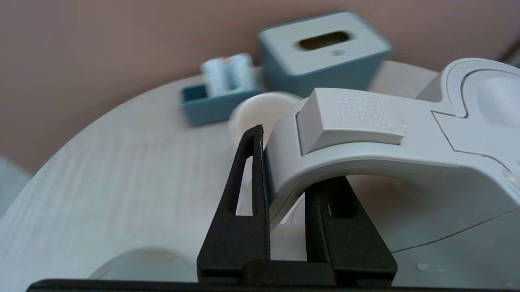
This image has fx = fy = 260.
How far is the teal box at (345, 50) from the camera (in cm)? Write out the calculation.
Physical size ≈ 19.4 cm
Endpoints: (263, 62), (390, 45)
Size in the image = √((390 − 263)² + (62 − 45)²) = 128 px
Distance = focal length × physical size ÷ size in the image = 260 × 19.4 ÷ 128 = 39.4 cm
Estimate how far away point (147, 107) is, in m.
0.437
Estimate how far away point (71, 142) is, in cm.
39.4
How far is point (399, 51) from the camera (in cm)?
54.1
